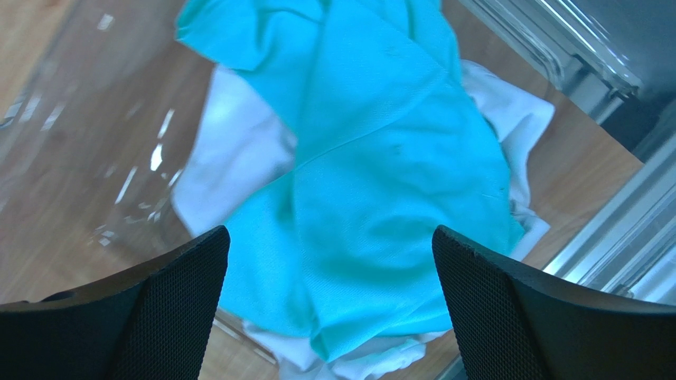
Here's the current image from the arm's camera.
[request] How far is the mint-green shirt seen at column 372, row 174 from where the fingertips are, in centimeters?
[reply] 6.3 centimetres.
